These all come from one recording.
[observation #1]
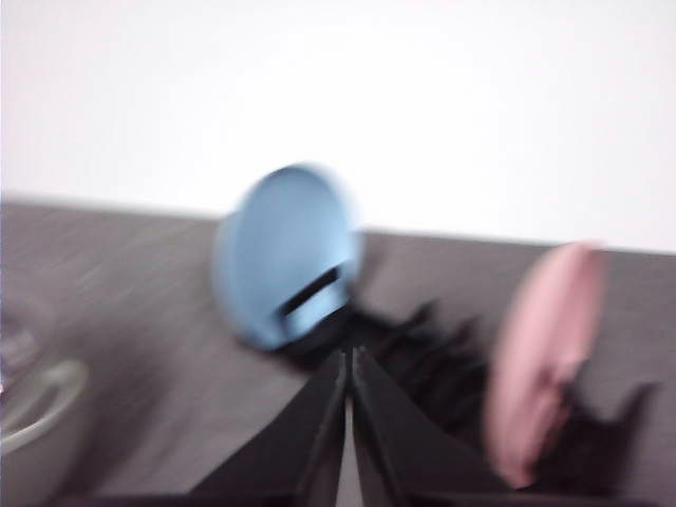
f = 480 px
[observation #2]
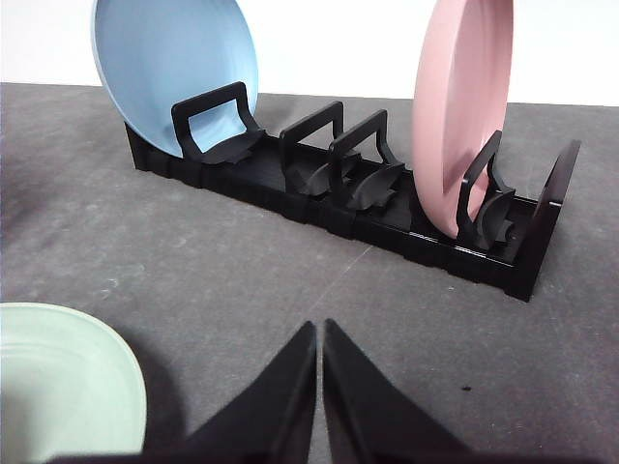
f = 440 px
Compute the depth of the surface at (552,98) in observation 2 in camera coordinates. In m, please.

0.660

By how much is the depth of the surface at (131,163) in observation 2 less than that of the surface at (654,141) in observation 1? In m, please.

0.140

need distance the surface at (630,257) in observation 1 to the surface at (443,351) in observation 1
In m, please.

0.358

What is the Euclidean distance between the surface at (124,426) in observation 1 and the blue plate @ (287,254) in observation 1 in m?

0.236

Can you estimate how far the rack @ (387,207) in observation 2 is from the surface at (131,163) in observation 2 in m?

0.286

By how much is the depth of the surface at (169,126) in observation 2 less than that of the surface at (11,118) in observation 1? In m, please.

0.442

